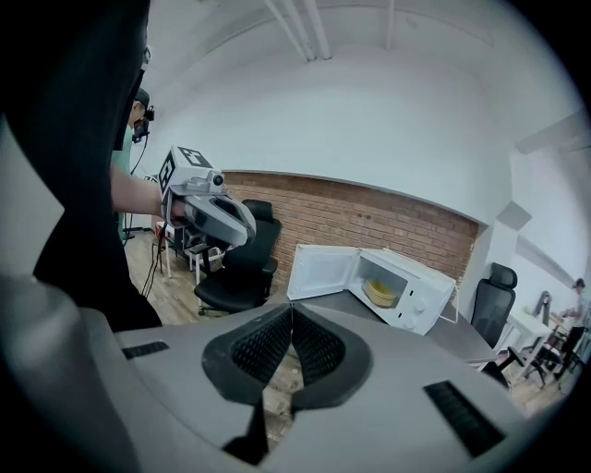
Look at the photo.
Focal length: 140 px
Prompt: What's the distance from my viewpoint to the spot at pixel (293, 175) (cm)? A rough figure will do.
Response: 112 centimeters

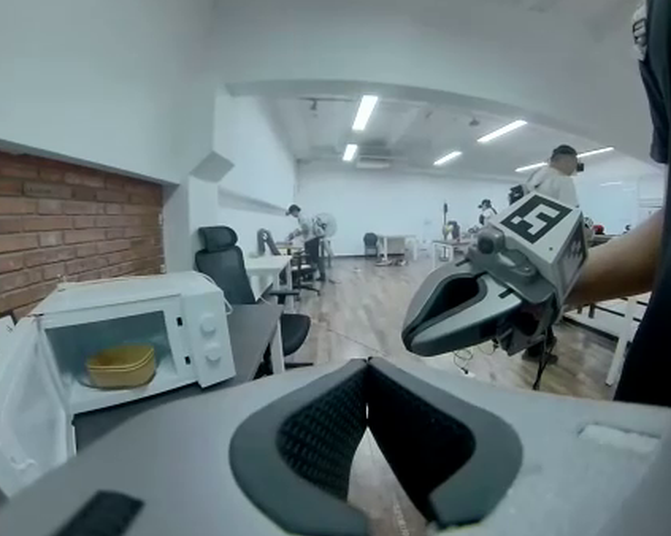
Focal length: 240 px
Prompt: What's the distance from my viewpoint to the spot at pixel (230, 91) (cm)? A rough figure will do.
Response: 139 centimeters

